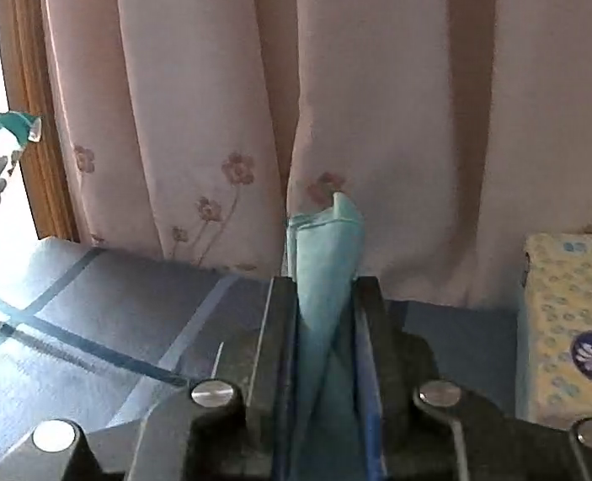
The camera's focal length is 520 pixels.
From where this photo was taken, how far away is the surface at (339,71)? (in cm) Answer in JSON. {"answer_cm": 22.1}
From the viewpoint of this shot, is the surface at (303,56) under 10 centimetres away? Answer in JSON. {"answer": false}
Looking at this photo, what's the depth of the surface at (224,244)? (in cm) Answer in JSON. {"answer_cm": 32.0}
Would the surface at (546,474) be farther from the viewpoint than the surface at (536,228)? Answer in JSON. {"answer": false}
Please tell me the depth of the surface at (141,275) as seen from the camera. (in cm) Answer in JSON. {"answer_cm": 32.7}
please estimate depth for the surface at (111,46)
(in cm) Answer in JSON. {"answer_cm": 25.9}
If I drew a straight line from the surface at (111,46) to the surface at (224,244), how long would it be? (in cm) Answer in JSON. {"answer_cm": 13.6}
Let me check the distance from the surface at (303,56) to the surface at (536,228). (in cm) Answer in JSON. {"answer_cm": 15.1}
